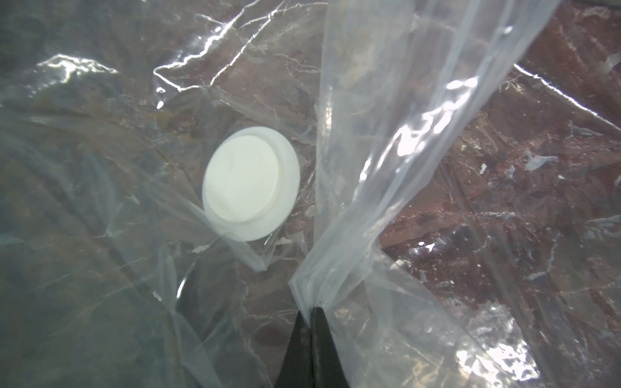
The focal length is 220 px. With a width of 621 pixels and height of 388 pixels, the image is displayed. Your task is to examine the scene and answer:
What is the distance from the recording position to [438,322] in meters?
0.123

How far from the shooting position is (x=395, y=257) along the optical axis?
5.22 inches

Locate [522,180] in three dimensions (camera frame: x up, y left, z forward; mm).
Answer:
(8, -144, 146)

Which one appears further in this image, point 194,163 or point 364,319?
point 194,163

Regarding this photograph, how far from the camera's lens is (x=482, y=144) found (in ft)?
0.500

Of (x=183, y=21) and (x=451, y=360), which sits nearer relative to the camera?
(x=451, y=360)

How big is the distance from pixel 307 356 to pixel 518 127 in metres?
0.198

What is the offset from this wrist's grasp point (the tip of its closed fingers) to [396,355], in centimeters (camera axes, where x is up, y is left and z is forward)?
(-3.3, -4.7, 2.3)

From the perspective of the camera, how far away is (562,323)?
0.124 meters

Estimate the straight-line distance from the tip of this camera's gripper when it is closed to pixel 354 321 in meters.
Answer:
0.042

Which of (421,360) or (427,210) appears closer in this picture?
(421,360)

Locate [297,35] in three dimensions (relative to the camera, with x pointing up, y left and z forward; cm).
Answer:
(11.9, 1.0, 17.6)

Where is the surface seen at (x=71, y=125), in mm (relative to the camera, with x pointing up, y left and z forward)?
(44, 170, 154)

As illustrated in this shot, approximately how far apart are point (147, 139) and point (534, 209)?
264 millimetres

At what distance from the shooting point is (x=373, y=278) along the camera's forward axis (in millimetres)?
129

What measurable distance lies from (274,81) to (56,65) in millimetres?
169

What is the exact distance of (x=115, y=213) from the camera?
0.454 feet

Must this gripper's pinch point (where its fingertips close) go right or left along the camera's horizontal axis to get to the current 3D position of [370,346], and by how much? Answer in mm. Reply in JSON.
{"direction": "right", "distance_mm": 33}

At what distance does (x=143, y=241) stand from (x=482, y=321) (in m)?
0.206

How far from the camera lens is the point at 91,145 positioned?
0.493 feet

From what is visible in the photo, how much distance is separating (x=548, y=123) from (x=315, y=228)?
18.4 cm

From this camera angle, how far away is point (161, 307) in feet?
0.408

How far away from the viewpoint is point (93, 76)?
16.5 centimetres

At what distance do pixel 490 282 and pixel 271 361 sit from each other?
0.134 metres

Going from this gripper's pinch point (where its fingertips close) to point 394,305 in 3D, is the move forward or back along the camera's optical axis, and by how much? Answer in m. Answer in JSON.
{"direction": "forward", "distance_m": 0.030}
